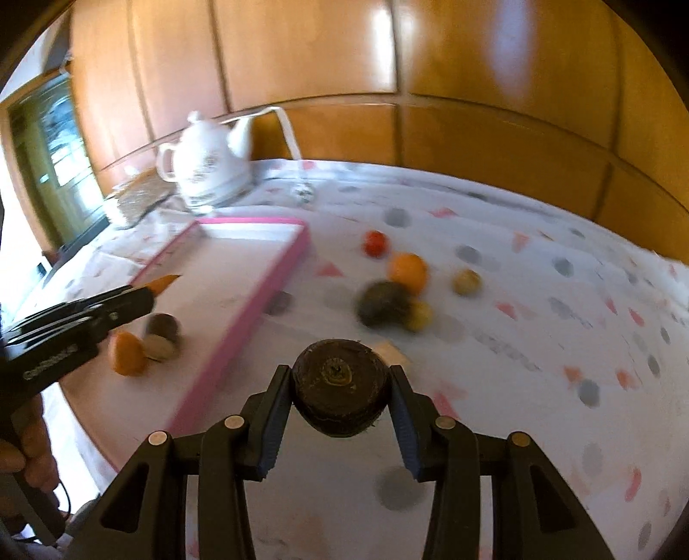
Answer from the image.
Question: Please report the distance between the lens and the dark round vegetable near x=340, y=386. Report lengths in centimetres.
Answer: I'd say 9.9 centimetres.

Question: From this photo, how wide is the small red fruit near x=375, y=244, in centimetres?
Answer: Best guess: 2.8 centimetres.

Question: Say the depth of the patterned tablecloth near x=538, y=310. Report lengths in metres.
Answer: It's roughly 0.214 metres from the lens.

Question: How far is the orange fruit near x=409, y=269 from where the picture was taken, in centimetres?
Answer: I'd estimate 22.4 centimetres.

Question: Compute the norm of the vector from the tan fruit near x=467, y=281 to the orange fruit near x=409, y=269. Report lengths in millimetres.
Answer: The distance is about 60 millimetres.

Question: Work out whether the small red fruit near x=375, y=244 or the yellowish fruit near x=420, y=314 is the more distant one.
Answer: The small red fruit is further away.

